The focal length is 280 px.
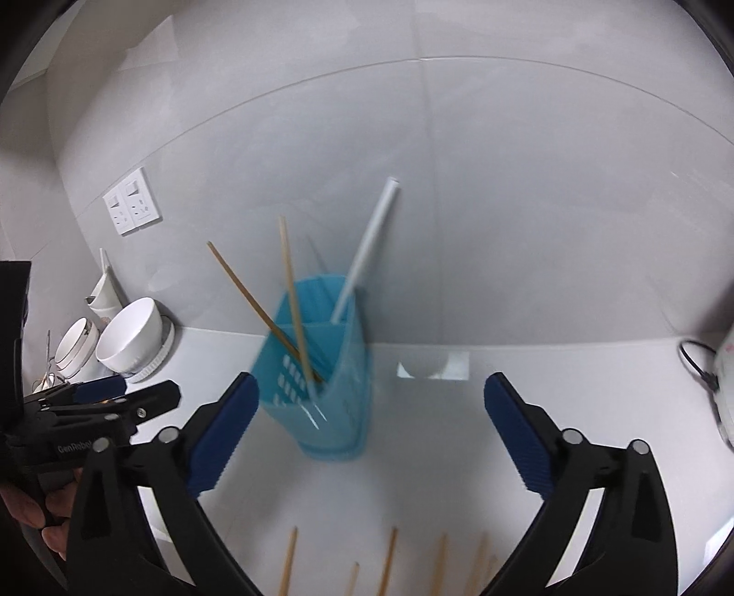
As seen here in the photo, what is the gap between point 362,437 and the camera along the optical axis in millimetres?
275

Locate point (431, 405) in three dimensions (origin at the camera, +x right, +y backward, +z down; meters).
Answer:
(0.067, -0.308, 0.124)

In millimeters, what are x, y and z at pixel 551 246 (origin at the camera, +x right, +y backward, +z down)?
(180, -243, -53)

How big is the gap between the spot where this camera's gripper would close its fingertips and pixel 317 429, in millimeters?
127

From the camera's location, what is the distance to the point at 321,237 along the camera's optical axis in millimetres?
295

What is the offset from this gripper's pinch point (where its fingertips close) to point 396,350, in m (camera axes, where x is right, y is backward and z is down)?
(0.029, -0.250, 0.034)

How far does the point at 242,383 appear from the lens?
3.71 inches

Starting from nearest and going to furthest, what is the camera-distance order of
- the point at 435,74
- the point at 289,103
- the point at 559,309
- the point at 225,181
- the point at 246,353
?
the point at 435,74, the point at 289,103, the point at 225,181, the point at 559,309, the point at 246,353

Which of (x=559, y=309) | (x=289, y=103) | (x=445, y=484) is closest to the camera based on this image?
(x=289, y=103)

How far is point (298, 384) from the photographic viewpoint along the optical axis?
11.22 inches

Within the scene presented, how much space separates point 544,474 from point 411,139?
241mm

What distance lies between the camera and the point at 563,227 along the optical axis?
8.90 inches

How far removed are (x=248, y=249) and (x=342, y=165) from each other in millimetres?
167

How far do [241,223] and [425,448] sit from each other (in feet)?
1.082

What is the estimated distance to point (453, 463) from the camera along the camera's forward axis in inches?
9.82

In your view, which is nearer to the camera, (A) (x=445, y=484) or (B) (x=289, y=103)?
(B) (x=289, y=103)

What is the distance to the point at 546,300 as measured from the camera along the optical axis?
0.938 ft

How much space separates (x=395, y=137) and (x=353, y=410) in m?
0.246

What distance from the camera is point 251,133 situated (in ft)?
0.741

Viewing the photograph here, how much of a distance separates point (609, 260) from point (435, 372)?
254 millimetres

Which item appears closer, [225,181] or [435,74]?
[435,74]

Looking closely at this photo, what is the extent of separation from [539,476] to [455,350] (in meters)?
0.310

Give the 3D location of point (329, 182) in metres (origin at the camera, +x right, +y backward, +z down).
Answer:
(-0.042, -0.251, -0.112)

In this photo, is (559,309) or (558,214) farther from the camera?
(559,309)

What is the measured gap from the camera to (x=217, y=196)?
0.922 feet

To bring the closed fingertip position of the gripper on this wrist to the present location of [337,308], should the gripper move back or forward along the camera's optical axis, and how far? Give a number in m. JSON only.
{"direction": "forward", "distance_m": 0.160}

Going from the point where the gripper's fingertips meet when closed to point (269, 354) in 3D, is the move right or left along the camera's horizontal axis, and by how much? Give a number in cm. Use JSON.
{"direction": "left", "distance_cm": 9.9}
